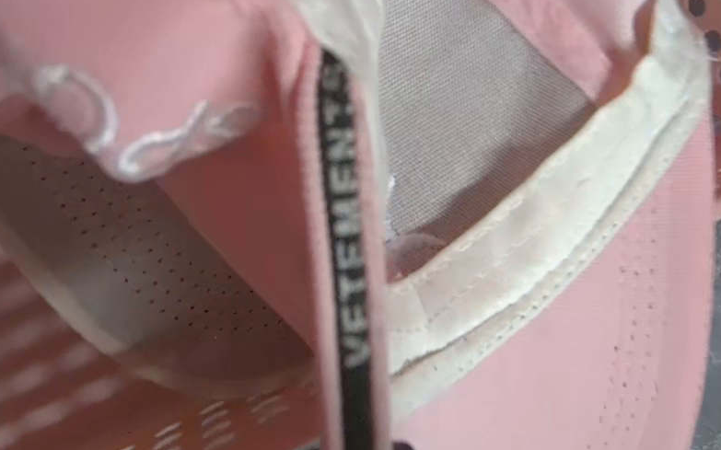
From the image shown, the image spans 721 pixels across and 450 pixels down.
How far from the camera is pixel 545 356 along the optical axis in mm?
140

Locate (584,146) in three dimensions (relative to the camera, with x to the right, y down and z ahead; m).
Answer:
(0.048, -0.016, 0.133)

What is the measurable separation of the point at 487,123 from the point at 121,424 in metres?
0.160

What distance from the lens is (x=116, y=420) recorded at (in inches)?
8.73

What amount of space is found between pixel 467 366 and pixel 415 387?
0.041 ft

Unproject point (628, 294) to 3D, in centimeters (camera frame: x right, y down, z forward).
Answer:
(6.0, 1.4, 14.5)

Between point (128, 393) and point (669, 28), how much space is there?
7.84 inches

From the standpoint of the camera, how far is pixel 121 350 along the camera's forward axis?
0.628 feet

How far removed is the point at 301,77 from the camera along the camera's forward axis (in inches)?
2.35

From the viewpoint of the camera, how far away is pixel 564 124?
14.0 cm

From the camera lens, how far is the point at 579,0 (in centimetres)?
14.4

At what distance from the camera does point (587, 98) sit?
5.54 inches

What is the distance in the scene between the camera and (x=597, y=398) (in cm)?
14.7

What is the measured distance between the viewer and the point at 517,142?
0.139m

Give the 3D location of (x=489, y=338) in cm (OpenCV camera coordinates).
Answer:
(2.5, 2.0, 12.5)
